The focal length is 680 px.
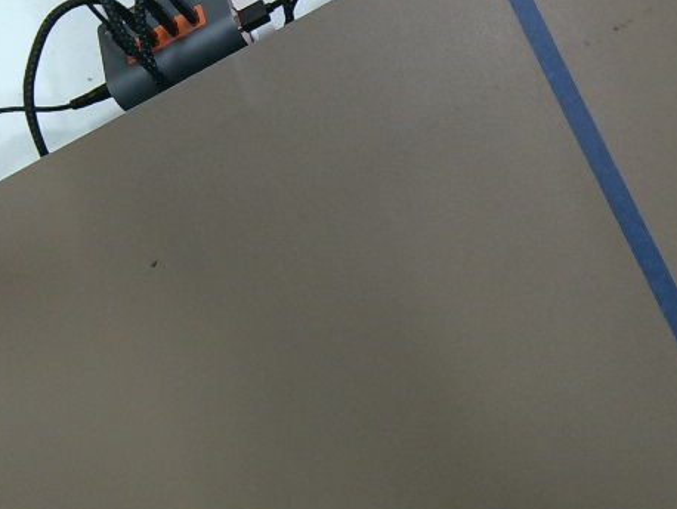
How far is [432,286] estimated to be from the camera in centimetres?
31.7

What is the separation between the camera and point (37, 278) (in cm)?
37.2

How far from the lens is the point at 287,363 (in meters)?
0.333

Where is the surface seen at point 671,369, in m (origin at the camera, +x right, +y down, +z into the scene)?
(0.144, 0.050, 0.286)

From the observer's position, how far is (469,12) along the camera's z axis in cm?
32.4

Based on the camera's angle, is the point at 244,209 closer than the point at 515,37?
No

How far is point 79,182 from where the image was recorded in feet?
1.217

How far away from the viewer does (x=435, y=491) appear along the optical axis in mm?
309

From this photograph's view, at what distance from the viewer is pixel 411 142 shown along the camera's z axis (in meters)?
0.326

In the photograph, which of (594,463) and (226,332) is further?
(226,332)

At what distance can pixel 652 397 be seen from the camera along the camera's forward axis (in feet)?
0.943

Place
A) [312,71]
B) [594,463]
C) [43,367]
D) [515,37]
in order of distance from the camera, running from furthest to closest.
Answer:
[43,367] → [312,71] → [515,37] → [594,463]

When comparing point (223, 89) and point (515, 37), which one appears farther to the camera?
point (223, 89)

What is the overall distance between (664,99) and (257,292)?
0.210 meters

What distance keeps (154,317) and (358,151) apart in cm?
13.2

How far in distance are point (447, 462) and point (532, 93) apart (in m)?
0.174

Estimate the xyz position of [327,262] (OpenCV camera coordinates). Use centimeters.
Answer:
(-0.5, 0.4, 33.2)

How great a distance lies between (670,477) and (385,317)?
0.142m

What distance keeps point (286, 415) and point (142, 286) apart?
0.325 ft

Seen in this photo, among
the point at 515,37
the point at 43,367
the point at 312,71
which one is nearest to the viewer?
the point at 515,37

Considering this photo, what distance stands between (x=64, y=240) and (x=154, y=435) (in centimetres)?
11.2

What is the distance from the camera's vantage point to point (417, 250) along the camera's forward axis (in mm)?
321

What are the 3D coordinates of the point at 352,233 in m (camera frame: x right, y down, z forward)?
(0.007, -0.010, 0.330)
